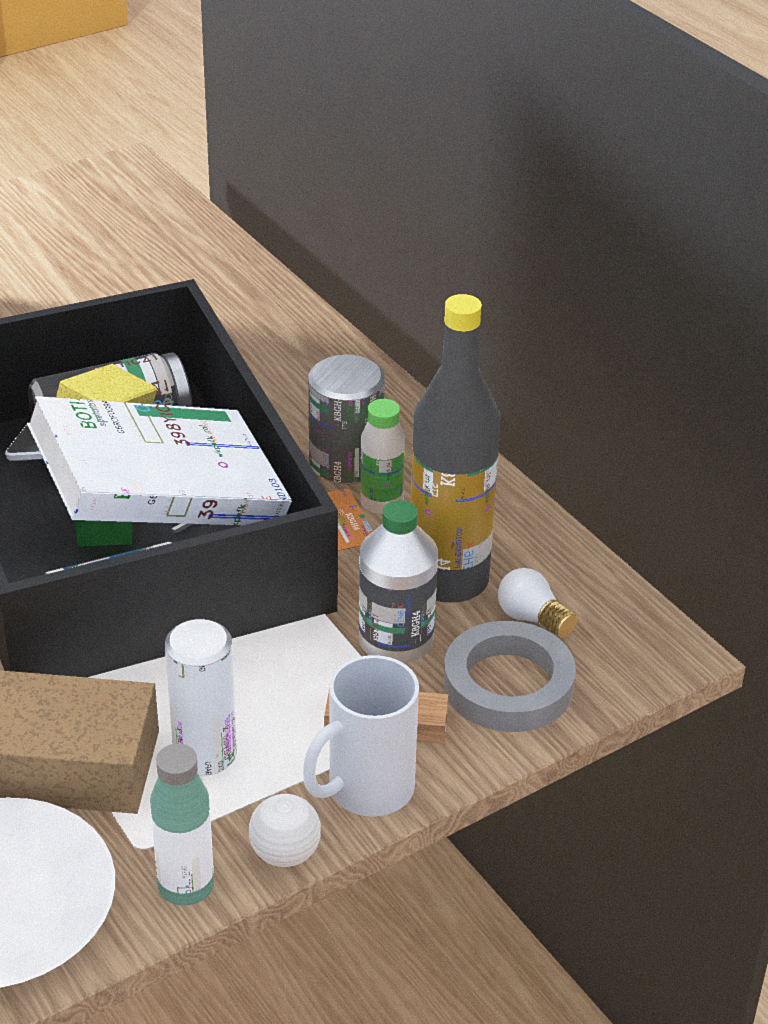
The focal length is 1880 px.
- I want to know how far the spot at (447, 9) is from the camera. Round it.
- About 1.9 meters.
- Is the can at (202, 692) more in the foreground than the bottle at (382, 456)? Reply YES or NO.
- YES
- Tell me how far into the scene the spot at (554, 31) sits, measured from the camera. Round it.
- Close to 1.8 meters.
